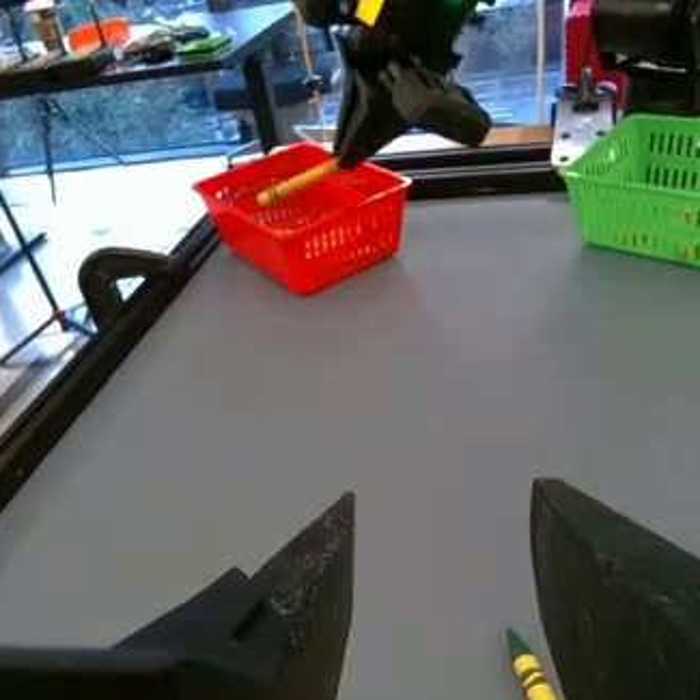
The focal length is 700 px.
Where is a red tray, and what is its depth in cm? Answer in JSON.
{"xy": [311, 238], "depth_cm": 47.6}
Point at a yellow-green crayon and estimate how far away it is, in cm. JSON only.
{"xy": [526, 668], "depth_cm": 24.9}
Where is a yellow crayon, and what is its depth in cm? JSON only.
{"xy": [302, 184], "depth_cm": 58.2}
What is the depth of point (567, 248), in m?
0.50
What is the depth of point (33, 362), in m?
2.17
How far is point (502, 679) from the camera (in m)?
0.25
